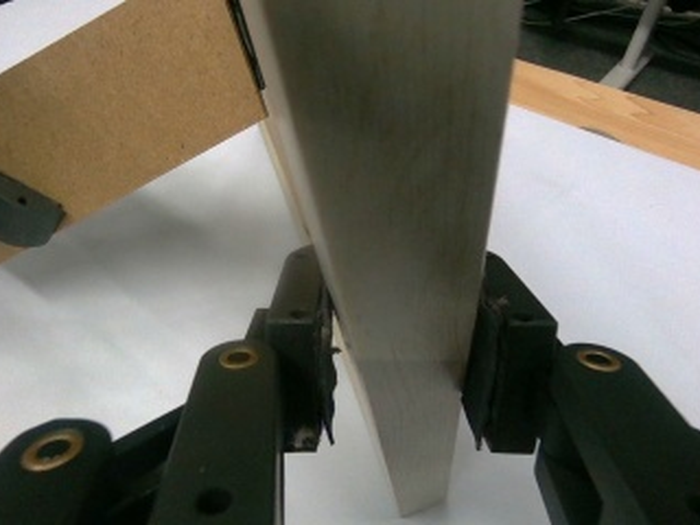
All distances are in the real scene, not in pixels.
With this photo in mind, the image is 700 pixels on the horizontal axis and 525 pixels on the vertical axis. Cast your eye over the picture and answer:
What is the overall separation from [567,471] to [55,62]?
6.63 inches

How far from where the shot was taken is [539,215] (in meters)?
0.262

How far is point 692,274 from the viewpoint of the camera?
23.4 centimetres

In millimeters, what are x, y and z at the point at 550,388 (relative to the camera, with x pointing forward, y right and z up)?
(72, 30, -19)

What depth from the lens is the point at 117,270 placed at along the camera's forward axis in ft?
0.812

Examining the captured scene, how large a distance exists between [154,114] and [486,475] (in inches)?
6.76

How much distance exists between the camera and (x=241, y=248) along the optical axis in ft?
0.834

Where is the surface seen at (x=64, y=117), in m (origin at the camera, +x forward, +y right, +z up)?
(0.151, -0.092, 0.047)

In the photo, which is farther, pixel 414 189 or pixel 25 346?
pixel 25 346

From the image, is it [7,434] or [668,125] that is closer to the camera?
[7,434]

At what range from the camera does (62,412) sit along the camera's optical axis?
0.198 metres

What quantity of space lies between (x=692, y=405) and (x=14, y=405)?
28.2cm

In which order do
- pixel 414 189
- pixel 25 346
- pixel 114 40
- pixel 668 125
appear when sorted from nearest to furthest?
pixel 414 189, pixel 114 40, pixel 25 346, pixel 668 125

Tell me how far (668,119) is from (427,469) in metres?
0.340

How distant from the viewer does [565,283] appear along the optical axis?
0.766ft

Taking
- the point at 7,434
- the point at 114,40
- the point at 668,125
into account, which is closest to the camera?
the point at 114,40

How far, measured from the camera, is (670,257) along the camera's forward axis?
9.49 inches

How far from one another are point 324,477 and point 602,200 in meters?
0.211

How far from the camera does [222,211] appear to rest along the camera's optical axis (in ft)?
0.894

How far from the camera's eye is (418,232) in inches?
2.39

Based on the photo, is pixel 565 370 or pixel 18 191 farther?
pixel 18 191

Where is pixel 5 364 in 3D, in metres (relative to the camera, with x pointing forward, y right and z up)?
(0.214, -0.158, -0.047)

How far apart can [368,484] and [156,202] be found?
19.8 cm
